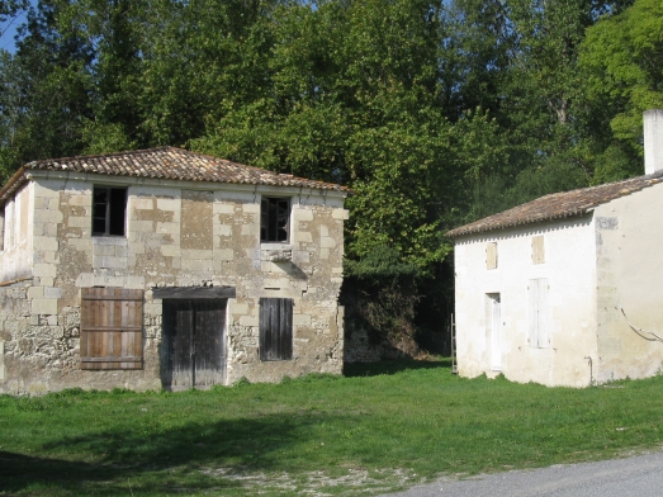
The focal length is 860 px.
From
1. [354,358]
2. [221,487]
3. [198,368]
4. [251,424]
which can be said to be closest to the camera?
[221,487]

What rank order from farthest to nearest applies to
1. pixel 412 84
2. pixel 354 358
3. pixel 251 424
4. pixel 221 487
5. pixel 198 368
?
pixel 412 84 → pixel 354 358 → pixel 198 368 → pixel 251 424 → pixel 221 487

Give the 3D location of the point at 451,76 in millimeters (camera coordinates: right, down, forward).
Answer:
(5200, -7417, 37080)

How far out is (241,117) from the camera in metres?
30.4

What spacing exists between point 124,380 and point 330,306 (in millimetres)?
5314

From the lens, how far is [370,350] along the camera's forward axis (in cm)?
2744

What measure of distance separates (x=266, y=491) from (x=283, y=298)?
1192cm

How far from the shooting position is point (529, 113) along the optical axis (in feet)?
116

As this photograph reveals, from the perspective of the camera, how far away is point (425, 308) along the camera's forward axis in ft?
102

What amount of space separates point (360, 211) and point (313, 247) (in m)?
7.78

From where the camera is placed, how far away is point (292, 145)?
29.1 metres

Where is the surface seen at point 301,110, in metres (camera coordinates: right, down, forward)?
(-1.09, -4.93, 31.01)

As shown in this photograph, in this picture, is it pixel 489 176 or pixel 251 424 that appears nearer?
pixel 251 424

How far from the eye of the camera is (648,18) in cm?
2644

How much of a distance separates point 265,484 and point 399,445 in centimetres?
248

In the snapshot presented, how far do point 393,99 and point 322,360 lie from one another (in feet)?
42.5

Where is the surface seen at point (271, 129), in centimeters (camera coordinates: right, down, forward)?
(-204, -408, 2979)

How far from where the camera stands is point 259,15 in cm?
3562

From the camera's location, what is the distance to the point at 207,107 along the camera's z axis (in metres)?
32.5

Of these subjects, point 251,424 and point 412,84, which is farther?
point 412,84

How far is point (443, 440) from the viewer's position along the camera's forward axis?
11.7 m

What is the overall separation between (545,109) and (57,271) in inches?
908

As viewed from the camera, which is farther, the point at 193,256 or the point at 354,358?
the point at 354,358
